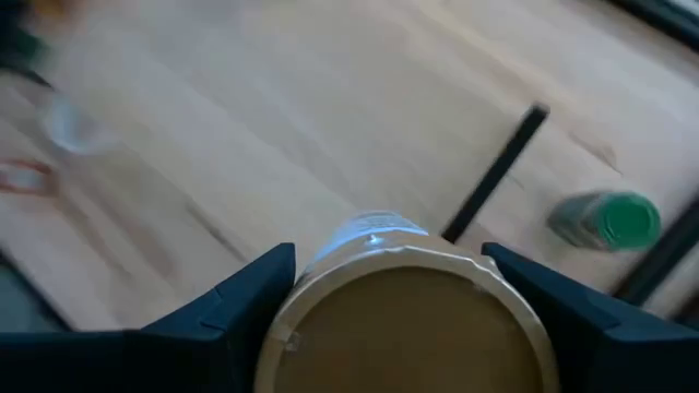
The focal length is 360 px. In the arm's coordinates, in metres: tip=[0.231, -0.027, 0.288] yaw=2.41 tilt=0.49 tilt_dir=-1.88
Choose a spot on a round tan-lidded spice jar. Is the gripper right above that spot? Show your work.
Round tan-lidded spice jar: pixel (406, 321)
Going straight down, the gripper lands at: (390, 259)
Error right in the picture ~ 0.008 m
Error up in the picture ~ -0.009 m
Picture right, in the arm's axes = (cos(yaw), sin(yaw)) = (cos(2.41), sin(2.41)) = (-0.744, 0.668)
Picture up, in the arm's axes = (-sin(yaw), cos(yaw)) = (-0.668, -0.744)
Move = error right * picture right + error up * picture up = 0.008 * (-0.744, 0.668) + (-0.009) * (-0.668, -0.744) = (0.000, 0.012) m
New position = tip + move = (0.231, -0.027) + (0.000, 0.012) = (0.231, -0.015) m
Distance to move = sqrt(0.000**2 + 0.012**2) = 0.012 m
Lined up (within 0.02 m)? 0.012 < 0.02, so yes
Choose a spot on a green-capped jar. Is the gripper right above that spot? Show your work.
Green-capped jar: pixel (606, 222)
Going straight down, the gripper lands at: (390, 259)
Error right in the picture ~ 0.145 m
Error up in the picture ~ 0.014 m
Picture right, in the arm's axes = (cos(yaw), sin(yaw)) = (cos(2.41), sin(2.41)) = (-0.744, 0.668)
Picture up, in the arm's axes = (-sin(yaw), cos(yaw)) = (-0.668, -0.744)
Move = error right * picture right + error up * picture up = 0.145 * (-0.744, 0.668) + 0.014 * (-0.668, -0.744) = (-0.117, 0.086) m
New position = tip + move = (0.231, -0.027) + (-0.117, 0.086) = (0.114, 0.059) m
Distance to move = sqrt((-0.117)**2 + 0.086**2) = 0.145 m
Lined up (within 0.02 m)? 0.145 >= 0.02, so no
